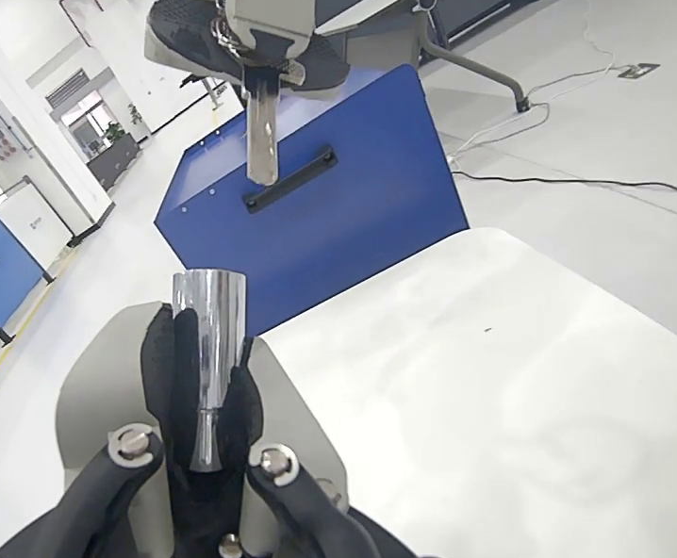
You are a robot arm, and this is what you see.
the depth at the lock near x=209, y=333? Use a full sentence.
Looking through the camera, the lock near x=209, y=333 is about 10.4 cm away.
the depth at the key near x=259, y=136? Use a full sentence.
The key near x=259, y=136 is at a depth of 12.3 cm.
For pixel x=548, y=22 and pixel x=531, y=537, how much farther from the camera is the first? Use a full sentence.
Behind pixel x=531, y=537, at a greater camera distance, sits pixel x=548, y=22, by 332.0 cm.
